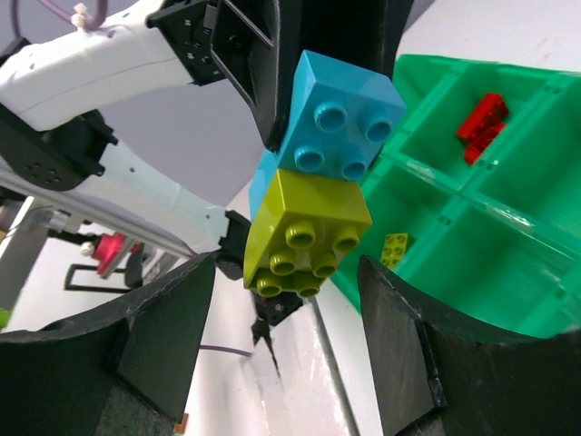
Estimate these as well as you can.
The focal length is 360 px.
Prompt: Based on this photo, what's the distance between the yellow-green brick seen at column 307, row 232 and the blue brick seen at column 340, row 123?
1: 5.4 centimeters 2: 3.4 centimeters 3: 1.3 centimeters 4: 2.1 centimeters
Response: 2

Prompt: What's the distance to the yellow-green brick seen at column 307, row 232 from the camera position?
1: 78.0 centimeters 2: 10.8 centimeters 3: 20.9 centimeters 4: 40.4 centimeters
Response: 2

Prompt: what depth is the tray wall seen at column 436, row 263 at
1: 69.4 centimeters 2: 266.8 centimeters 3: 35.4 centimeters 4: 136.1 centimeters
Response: 3

